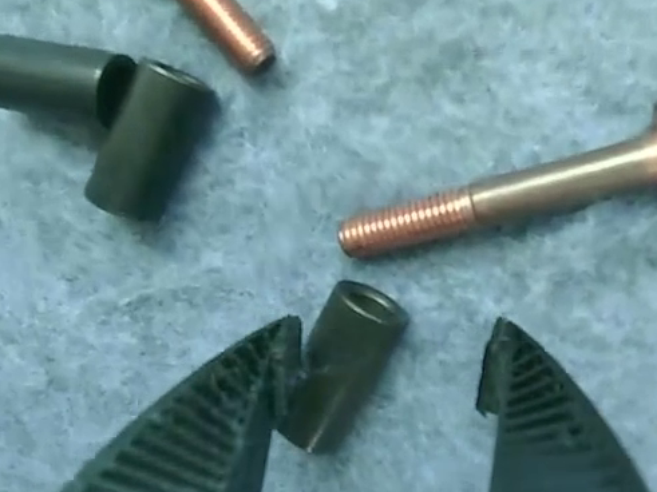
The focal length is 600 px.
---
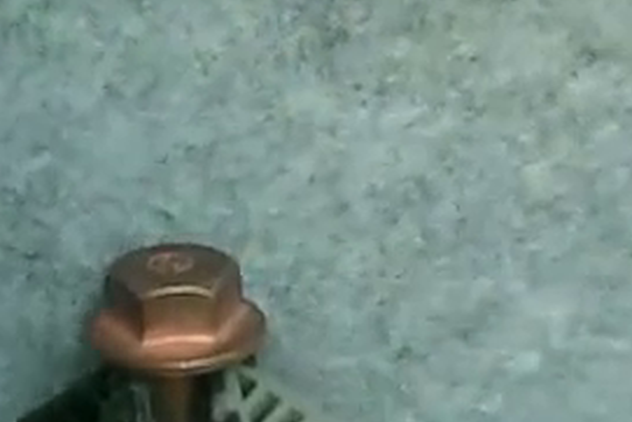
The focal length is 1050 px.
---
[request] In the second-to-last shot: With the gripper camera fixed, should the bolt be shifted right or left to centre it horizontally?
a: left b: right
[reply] a: left
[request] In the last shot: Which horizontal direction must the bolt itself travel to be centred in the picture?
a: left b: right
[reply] b: right
